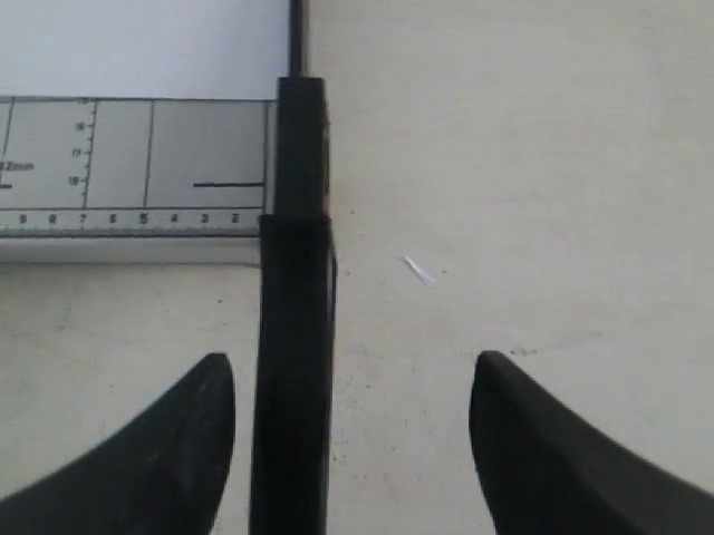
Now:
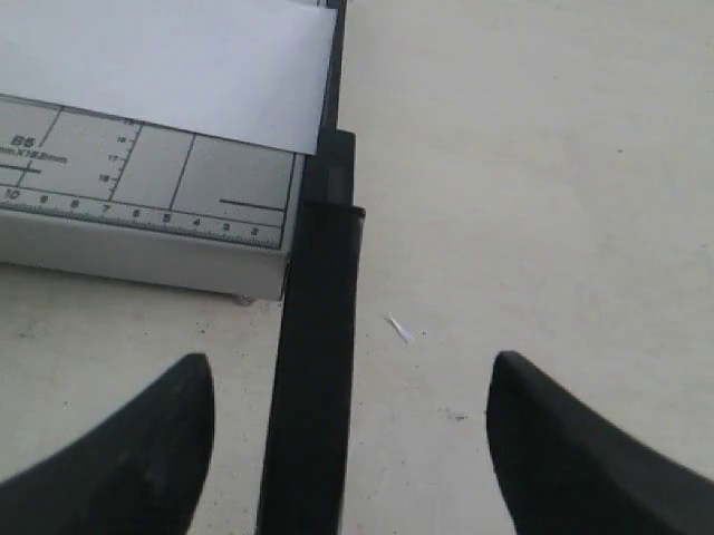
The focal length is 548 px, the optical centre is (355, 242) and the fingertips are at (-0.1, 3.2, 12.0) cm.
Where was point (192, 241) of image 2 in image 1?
[173, 240]
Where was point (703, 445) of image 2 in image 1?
out of view
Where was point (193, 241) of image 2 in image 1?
[172, 240]
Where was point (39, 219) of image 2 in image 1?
[23, 242]
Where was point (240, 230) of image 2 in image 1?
[220, 219]
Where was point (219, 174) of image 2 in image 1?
[188, 151]
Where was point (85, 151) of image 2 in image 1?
[48, 150]
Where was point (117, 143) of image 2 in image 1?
[77, 132]
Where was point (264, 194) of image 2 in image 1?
[240, 167]
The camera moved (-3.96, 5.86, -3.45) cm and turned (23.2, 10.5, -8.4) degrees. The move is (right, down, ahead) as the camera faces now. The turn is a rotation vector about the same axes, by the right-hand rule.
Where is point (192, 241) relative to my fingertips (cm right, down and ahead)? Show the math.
Match in image 1: (173, 240)
Lens distortion: small
Corrected for the turn = (173, 240) rotated by (-23.2, -10.5, 8.4) degrees = (16, 444)
Parallax in y = 444 - 241 = 203 px
Pixels from centre = 444 - 242 = 202 px
Depth = (focal length * move down - pixels from centre * move ahead) / parallax = (548 * 5.86 - 202 * (-3.45)) / 203 = (3211.28 - (-696.9)) / 203 = 3908.18 / 203 = 19.3 cm
Right of the camera = (x - centre x) * depth / focal length = (192 - 355) * 19.3 / 548 = -5.7 cm
Down from the camera = (y - centre y) * depth / focal length = (241 - 242) * 19.3 / 548 = 0.0 cm
Offset = (right, down, depth) - fingertips = (-5.7, 0.0, 19.3) - (-0.1, 3.2, 12.0) = (-5.6, -3.2, 7.3) cm
Would closing now pinch that exact spot? no
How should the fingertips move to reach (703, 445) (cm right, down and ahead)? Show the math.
Match in image 1: out of view, so can't triangulate
Depth ≈ 21.9 cm
Right of the camera ≈ 13.7 cm
Down from the camera ≈ 8.0 cm
Offset = (right, down, depth) - fingertips = (13.7, 8.0, 21.9) - (-0.1, 3.2, 12.0) = (13.8, 4.8, 9.9) cm
Would closing now pinch that exact spot? no
